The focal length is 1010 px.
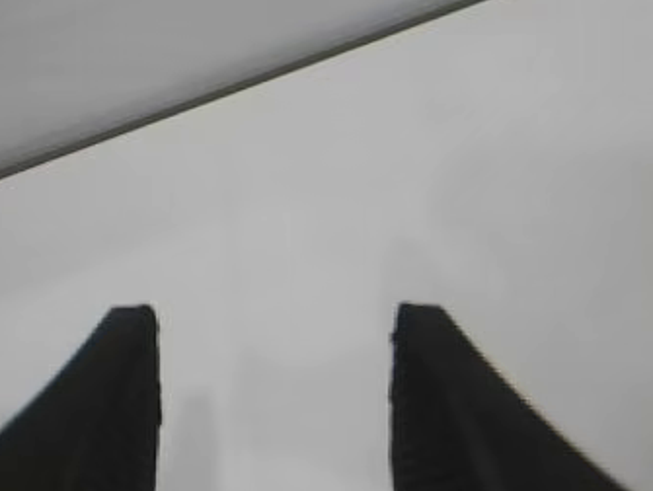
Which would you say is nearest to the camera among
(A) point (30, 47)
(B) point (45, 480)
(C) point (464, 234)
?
(B) point (45, 480)

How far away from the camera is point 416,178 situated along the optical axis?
34.0 centimetres

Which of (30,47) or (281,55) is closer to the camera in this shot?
(30,47)

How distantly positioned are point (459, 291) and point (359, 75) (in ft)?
0.27

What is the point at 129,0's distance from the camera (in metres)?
0.29

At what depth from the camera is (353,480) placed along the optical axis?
0.31 metres

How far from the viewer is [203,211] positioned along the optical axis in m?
0.32

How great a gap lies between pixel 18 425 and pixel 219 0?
0.23 meters

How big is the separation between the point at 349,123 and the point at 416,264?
53 mm

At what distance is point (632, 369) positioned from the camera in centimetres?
32.9

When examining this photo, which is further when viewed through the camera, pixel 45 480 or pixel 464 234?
pixel 464 234

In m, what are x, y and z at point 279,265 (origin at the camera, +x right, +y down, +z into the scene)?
(-0.015, 0.006, 0.323)

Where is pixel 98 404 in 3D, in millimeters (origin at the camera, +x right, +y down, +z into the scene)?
(-21, 15, 95)

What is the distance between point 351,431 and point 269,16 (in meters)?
0.14

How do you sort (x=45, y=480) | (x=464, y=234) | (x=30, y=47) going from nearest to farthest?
(x=45, y=480), (x=30, y=47), (x=464, y=234)

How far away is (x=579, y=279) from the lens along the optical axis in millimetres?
337

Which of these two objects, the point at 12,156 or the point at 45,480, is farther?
the point at 12,156

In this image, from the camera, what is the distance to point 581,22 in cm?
37.2

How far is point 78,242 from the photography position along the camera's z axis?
313mm

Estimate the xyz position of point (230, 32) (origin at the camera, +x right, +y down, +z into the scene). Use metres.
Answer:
(-0.032, -0.071, 0.328)

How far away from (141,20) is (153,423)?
8.14 inches

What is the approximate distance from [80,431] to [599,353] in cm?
26.3

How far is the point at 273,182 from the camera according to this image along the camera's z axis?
33.1 centimetres
